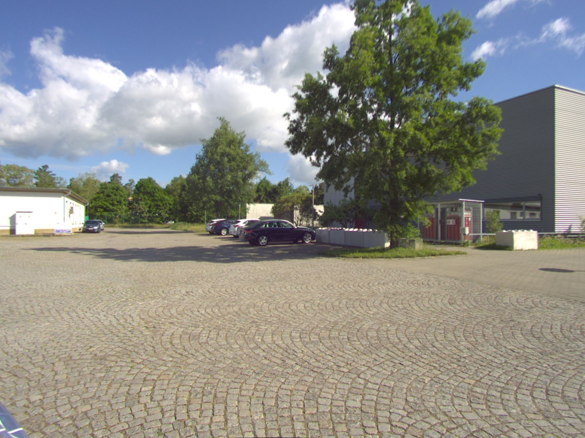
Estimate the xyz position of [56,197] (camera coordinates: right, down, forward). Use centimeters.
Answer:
(-2206, -192, 3302)

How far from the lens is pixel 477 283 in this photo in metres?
8.05

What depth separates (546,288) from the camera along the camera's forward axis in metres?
7.50

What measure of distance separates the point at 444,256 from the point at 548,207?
12125 mm

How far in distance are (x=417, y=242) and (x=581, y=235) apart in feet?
36.1

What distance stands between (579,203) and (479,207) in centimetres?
768

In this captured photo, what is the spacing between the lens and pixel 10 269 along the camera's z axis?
10.1 m

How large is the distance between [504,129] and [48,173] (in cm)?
8540

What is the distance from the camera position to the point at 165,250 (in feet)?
63.1

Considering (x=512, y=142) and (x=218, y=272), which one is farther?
(x=512, y=142)

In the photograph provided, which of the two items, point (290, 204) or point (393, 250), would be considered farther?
point (290, 204)

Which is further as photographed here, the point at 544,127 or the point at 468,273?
the point at 544,127

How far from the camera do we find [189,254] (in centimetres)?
1583

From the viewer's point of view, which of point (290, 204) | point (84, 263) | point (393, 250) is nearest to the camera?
point (84, 263)

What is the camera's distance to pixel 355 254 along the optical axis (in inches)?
544

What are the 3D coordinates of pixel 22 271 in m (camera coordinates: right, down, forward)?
(-7.55, 1.41, 9.84)

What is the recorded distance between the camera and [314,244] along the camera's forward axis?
69.0 ft

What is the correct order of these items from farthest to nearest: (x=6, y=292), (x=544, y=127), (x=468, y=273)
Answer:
(x=544, y=127) > (x=468, y=273) > (x=6, y=292)

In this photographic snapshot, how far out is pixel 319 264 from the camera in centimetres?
1157

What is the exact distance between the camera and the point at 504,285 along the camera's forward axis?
7.65 metres

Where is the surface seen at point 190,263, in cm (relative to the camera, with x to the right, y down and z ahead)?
(-341, 145, 1200)

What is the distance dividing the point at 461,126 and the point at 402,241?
231 inches

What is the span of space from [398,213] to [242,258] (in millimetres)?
6330
